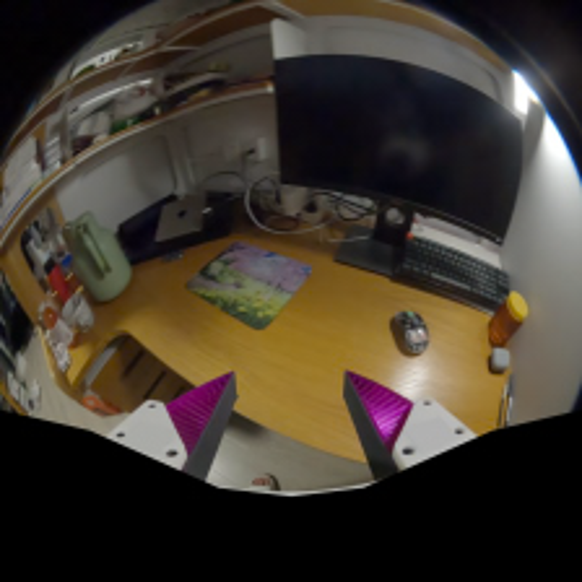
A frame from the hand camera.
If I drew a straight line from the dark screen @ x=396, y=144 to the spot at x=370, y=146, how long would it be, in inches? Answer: Between the dark screen @ x=396, y=144 and the spot at x=370, y=146, the distance is 2.2 inches.
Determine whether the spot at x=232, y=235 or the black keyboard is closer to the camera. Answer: Between the spot at x=232, y=235 and the black keyboard, the lens is nearest to the black keyboard.
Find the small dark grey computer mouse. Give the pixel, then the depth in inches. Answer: x=411, y=331, 15.4 inches
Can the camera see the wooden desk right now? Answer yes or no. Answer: yes
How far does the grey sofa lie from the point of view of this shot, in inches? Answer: I can't spot any grey sofa.
